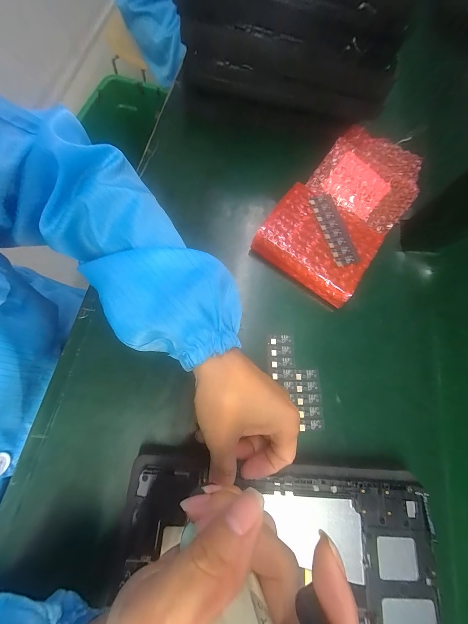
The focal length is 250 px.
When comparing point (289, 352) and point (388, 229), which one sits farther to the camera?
point (388, 229)

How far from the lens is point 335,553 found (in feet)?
0.313

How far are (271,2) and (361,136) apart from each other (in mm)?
196

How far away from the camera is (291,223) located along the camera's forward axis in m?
0.285

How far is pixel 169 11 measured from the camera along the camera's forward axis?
0.643 meters

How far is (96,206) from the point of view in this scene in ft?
0.639

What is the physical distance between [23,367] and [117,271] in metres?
0.142

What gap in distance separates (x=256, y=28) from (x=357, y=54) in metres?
0.117

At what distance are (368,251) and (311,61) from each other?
224 millimetres

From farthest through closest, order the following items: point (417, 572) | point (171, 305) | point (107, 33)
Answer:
point (107, 33)
point (417, 572)
point (171, 305)

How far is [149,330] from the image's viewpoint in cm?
16.4

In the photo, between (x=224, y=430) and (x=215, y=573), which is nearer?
(x=215, y=573)

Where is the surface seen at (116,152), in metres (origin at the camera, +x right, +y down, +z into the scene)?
(-0.106, -0.144, 0.221)

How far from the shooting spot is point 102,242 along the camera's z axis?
20.5cm

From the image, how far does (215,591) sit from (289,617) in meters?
0.035

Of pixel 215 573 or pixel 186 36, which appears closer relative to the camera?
pixel 215 573

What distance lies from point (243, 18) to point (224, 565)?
0.438 m

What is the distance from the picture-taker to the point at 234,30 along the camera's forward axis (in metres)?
0.267

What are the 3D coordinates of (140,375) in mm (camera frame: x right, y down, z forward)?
(-92, 63, 243)

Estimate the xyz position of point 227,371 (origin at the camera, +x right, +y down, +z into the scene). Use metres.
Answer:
(-0.004, 0.043, 0.179)

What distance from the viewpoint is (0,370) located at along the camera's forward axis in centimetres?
21.1

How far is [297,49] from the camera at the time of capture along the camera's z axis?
0.268 metres

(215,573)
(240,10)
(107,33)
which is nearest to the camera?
(215,573)
